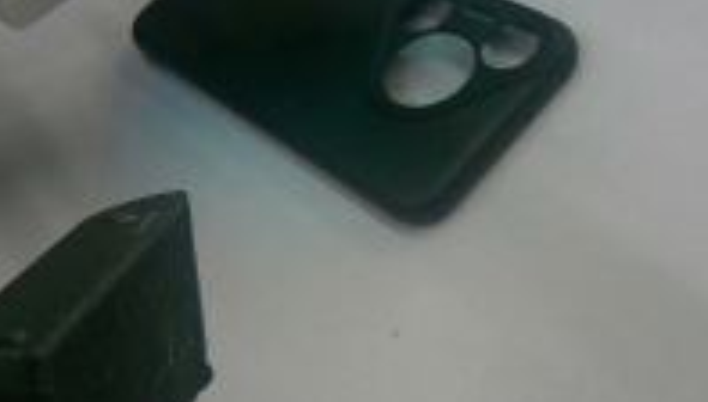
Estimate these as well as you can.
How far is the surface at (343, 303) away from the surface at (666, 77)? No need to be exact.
Roughly 4 inches.
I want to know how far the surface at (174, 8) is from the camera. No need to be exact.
Roughly 12 inches.
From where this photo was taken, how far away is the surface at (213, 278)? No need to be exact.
Roughly 9 inches.
